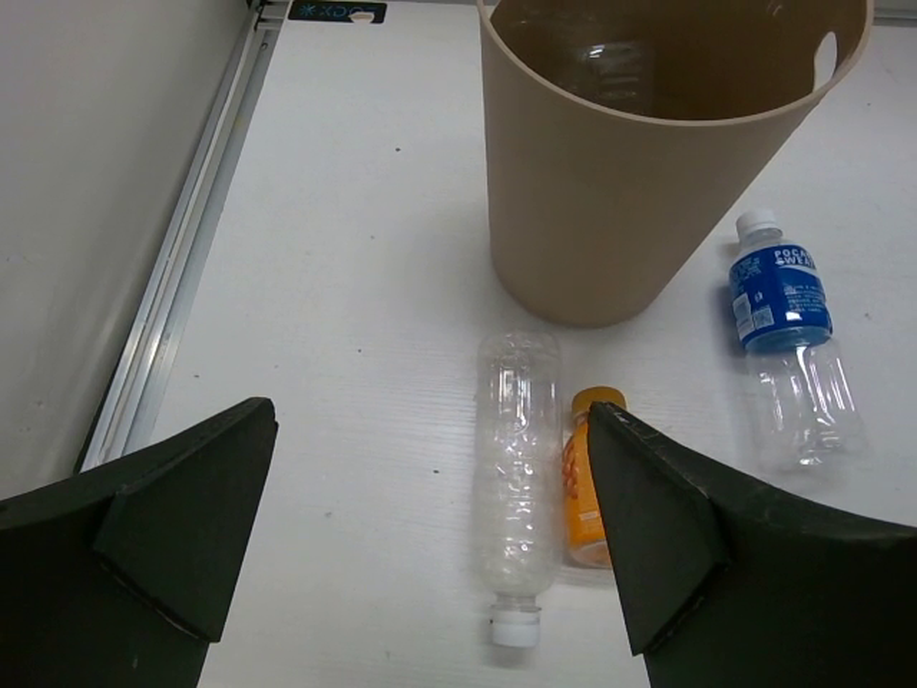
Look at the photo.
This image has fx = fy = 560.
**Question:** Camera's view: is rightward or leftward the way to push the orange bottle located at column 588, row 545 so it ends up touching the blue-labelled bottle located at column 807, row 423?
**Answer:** rightward

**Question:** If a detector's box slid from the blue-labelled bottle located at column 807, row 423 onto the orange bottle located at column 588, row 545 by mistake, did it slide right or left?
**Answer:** left

